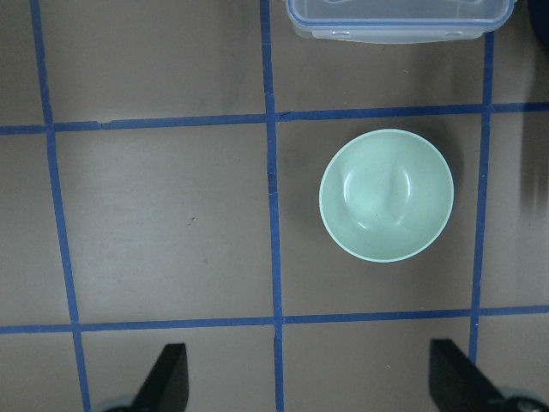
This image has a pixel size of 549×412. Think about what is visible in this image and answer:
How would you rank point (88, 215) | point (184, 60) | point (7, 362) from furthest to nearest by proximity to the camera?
point (7, 362) → point (88, 215) → point (184, 60)

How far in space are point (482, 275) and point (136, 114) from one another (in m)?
0.44

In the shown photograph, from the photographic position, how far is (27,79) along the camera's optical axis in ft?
1.41

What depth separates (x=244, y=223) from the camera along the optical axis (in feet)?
1.51

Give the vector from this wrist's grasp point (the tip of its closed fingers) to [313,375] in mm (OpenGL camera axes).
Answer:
(34, -152, -334)

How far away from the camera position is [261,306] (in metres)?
0.48

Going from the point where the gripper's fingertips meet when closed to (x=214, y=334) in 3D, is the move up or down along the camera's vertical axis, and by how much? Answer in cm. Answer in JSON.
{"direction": "down", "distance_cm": 9.8}

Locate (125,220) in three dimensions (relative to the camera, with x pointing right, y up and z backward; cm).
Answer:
(-17.3, -1.6, -45.8)

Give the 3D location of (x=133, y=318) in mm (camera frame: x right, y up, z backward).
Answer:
(-172, -135, -480)

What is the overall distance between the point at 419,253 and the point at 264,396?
26.0 centimetres

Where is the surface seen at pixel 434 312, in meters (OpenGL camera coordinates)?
(0.190, -0.127, -0.479)

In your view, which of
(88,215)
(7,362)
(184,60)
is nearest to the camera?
(184,60)

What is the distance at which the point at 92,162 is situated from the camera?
44.6cm

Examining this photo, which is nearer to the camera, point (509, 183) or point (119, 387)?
point (509, 183)

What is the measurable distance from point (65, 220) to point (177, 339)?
7.58 inches

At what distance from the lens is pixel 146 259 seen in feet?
1.53

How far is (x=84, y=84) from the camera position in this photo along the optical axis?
0.43 m

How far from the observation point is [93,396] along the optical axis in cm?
50.0

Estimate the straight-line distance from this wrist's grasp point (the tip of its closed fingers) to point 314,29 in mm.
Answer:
288

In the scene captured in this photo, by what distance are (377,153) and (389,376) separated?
0.28 metres

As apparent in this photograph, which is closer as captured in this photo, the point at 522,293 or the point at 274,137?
the point at 274,137

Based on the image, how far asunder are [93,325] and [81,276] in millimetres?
63

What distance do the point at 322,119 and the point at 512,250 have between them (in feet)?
0.88

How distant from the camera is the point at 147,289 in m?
0.47

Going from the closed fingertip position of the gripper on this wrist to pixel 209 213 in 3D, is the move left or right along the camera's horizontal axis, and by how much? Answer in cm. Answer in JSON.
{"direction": "left", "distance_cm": 8.8}

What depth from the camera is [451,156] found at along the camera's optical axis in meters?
0.45

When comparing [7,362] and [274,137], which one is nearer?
[274,137]
